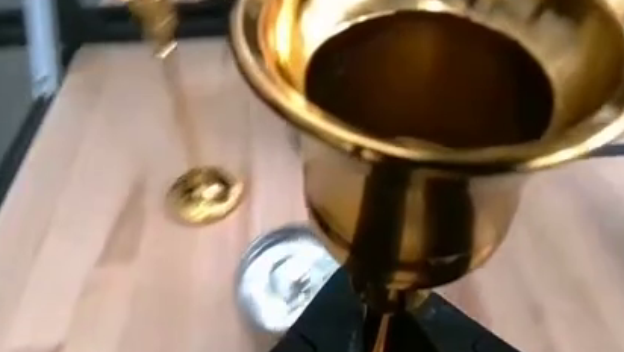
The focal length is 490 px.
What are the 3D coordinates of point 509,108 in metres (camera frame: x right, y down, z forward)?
(0.033, -0.011, 0.083)

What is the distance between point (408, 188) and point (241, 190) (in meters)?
0.418

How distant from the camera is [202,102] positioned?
22.93 inches

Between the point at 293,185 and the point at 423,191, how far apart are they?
415 millimetres

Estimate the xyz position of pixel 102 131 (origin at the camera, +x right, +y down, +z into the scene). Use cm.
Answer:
(-23.0, -4.8, 55.1)

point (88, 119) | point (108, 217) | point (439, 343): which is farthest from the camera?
point (88, 119)

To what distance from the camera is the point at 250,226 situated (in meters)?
0.438

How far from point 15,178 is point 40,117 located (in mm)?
101

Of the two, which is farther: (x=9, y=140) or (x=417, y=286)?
(x=9, y=140)

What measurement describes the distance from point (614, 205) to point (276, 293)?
1.117 feet

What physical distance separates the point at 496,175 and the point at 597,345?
363mm

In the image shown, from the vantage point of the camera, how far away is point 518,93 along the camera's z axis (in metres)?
0.082

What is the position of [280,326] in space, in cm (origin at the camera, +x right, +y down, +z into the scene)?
(-1.7, 8.3, 26.6)

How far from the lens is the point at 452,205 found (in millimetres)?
62

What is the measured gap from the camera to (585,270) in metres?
0.389

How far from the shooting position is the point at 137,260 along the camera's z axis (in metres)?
0.418

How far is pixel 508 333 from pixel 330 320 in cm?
32.4

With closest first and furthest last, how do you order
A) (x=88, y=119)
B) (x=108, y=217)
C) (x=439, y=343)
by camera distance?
(x=439, y=343), (x=108, y=217), (x=88, y=119)

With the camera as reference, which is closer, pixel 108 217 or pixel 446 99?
pixel 446 99

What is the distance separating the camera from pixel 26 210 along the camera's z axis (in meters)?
0.468

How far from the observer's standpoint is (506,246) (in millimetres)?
409

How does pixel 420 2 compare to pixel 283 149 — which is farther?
pixel 283 149

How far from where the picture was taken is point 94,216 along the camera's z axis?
458 millimetres
